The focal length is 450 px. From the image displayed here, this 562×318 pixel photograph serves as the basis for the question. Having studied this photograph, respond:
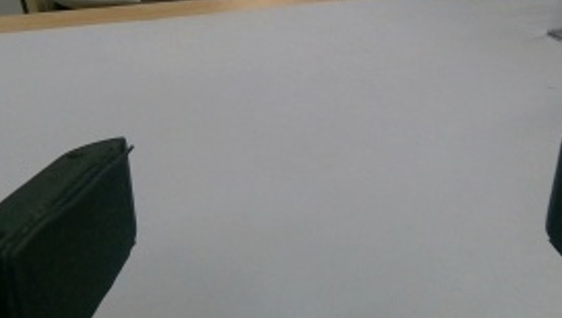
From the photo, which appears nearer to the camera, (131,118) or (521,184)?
(521,184)

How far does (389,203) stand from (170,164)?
116 millimetres

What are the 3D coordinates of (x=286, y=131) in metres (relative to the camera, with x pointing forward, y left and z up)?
(0.270, -0.003, 0.017)

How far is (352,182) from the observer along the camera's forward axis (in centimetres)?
23.6

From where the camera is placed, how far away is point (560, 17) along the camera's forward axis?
402 mm

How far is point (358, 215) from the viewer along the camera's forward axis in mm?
218

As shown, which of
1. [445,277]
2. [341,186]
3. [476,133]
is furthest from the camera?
[476,133]

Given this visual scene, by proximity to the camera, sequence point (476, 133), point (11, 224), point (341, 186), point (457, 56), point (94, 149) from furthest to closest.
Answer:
1. point (457, 56)
2. point (476, 133)
3. point (341, 186)
4. point (94, 149)
5. point (11, 224)

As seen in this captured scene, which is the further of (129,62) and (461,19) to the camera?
(461,19)

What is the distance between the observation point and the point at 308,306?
0.179 meters

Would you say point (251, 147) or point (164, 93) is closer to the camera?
point (251, 147)

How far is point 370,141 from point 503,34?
242 millimetres

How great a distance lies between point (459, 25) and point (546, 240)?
27.4cm

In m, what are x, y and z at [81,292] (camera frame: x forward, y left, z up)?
(0.075, 0.033, -0.022)

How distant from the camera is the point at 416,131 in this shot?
0.910 feet

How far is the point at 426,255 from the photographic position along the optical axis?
20.1cm

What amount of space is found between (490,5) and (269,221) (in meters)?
0.406

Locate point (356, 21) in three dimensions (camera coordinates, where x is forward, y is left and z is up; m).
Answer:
(0.413, -0.071, 0.130)

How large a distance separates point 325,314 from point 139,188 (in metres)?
0.109

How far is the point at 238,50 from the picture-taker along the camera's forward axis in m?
0.352

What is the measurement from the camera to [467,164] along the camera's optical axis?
0.254m

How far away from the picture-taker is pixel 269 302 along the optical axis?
17.9 centimetres

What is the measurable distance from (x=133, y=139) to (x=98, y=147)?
174 mm
